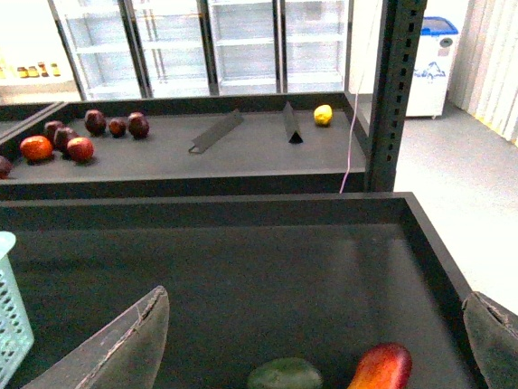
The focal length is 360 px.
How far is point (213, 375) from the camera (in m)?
0.51
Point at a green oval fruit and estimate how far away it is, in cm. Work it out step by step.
Location: (285, 381)
Endpoints: (247, 381), (323, 381)
Size in pixels = 323 - 247 = 76 px
Real size ≈ 10.2 cm
Distance from the camera = focal length * real size / size in pixels = 360 * 10.2 / 76 = 48.3 cm
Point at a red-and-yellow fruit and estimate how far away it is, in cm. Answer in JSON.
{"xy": [378, 381], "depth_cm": 45.3}
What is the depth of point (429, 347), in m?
0.54
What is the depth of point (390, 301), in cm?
64.0
